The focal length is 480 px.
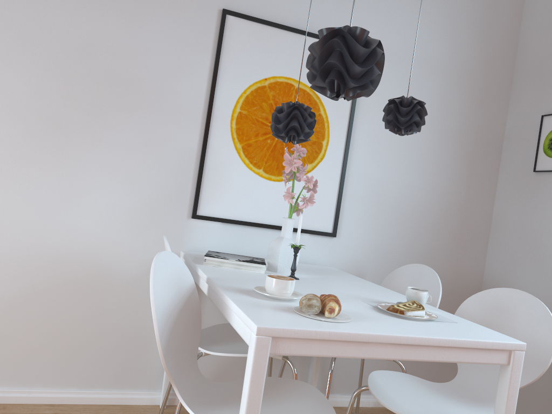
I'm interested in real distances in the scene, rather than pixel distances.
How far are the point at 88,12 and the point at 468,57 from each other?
6.99ft

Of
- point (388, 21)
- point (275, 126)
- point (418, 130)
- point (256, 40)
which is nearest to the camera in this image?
point (275, 126)

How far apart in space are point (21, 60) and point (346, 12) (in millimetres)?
1647

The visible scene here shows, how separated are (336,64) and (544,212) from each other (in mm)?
1635

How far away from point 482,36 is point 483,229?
3.81 feet

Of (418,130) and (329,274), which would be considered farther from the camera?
(329,274)

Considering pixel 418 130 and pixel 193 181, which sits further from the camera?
pixel 193 181

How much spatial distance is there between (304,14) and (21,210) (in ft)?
5.57

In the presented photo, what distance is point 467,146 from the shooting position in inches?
113

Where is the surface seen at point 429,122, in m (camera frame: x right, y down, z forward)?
(0.98, -0.46, 2.78)

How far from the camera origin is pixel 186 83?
7.69ft

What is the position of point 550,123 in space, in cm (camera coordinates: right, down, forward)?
(159, -43, 264)

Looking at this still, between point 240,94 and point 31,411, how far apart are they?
5.76 feet

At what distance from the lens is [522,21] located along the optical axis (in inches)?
116

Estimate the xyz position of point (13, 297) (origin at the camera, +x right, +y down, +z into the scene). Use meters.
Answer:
(-1.12, 0.43, 2.15)

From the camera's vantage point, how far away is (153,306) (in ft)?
4.17

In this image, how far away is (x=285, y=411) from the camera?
1443 millimetres

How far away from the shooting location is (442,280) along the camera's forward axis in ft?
9.37

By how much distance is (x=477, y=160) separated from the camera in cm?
290

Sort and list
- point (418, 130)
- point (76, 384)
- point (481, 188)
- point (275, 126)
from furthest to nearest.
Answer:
point (481, 188) → point (76, 384) → point (418, 130) → point (275, 126)

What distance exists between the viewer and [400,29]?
2.69 metres

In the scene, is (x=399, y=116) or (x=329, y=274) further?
(x=329, y=274)

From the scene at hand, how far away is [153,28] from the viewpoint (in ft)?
7.50
